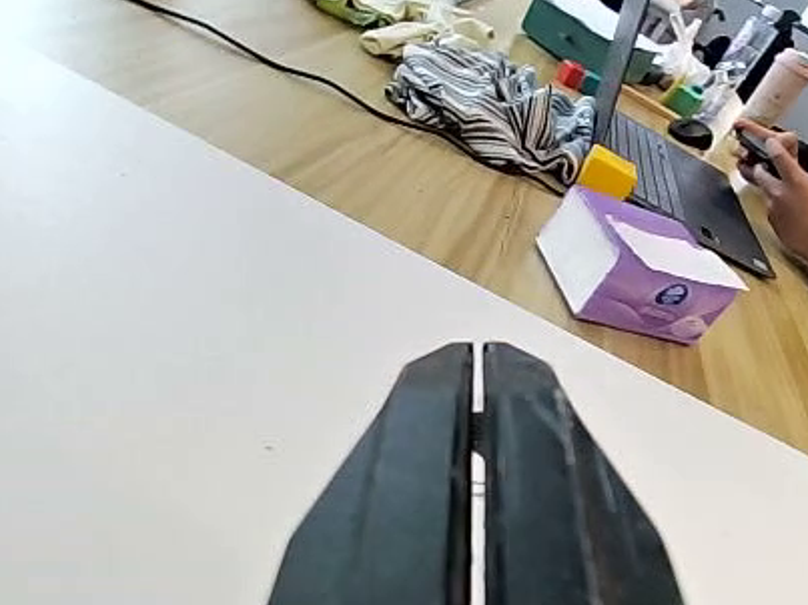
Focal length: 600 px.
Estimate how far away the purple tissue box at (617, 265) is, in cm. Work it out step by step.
Real size ≈ 15.4 cm
Edge pixels: (538, 237), (726, 305)
Size in the image = √((726 − 538)² + (305 − 237)²) = 200 px
Distance from the camera = focal length × real size / size in the image = 600 × 15.4 / 200 = 46.2 cm
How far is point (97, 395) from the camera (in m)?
0.225
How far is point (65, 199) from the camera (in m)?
0.288
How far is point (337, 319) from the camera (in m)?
0.312
